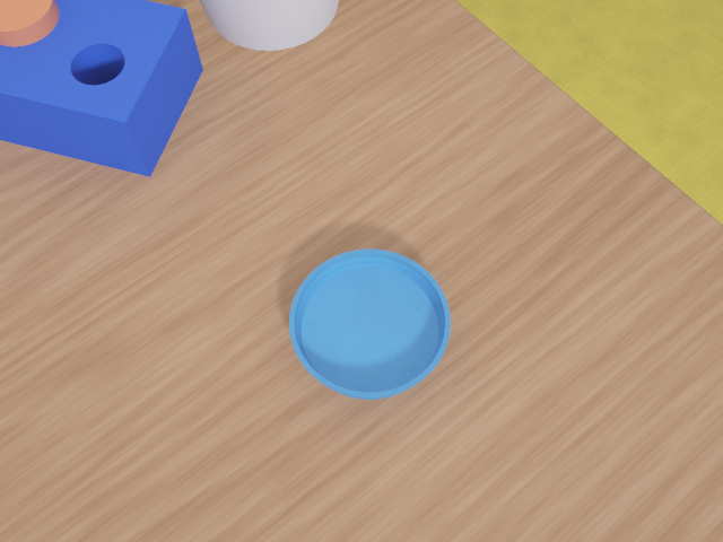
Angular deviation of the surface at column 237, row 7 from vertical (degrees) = 9
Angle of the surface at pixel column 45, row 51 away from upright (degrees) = 90
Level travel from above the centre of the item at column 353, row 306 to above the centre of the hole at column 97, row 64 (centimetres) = 14
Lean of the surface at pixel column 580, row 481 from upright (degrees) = 90
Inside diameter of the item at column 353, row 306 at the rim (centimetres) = 5
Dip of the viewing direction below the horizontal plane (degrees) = 63
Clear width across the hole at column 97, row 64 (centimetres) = 2
